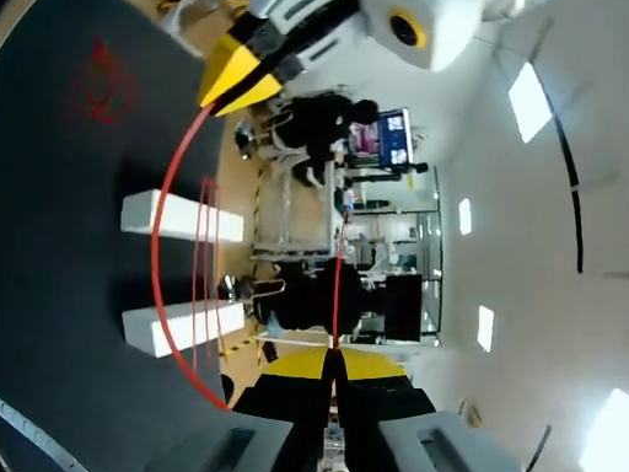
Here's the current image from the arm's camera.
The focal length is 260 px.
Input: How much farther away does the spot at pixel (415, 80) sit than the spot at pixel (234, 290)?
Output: Approx. 0.79 m
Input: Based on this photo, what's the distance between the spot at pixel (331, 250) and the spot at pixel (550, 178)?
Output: Approx. 2.02 m
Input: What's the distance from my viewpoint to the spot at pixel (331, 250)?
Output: Approx. 2.02 m
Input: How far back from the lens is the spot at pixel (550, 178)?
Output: Approx. 1.45 m
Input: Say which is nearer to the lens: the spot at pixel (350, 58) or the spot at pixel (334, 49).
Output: The spot at pixel (334, 49)
